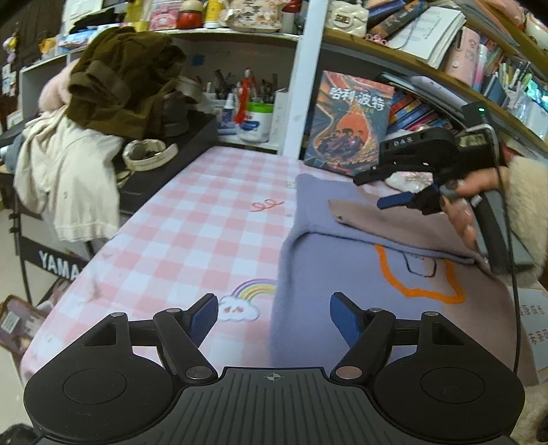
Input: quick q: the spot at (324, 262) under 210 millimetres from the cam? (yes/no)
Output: no
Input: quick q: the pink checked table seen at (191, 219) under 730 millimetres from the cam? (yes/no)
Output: yes
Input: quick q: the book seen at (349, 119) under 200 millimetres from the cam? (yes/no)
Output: no
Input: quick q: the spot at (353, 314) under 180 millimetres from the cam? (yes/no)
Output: yes
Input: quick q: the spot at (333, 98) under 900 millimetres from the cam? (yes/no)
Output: yes
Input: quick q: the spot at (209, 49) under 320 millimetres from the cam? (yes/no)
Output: no
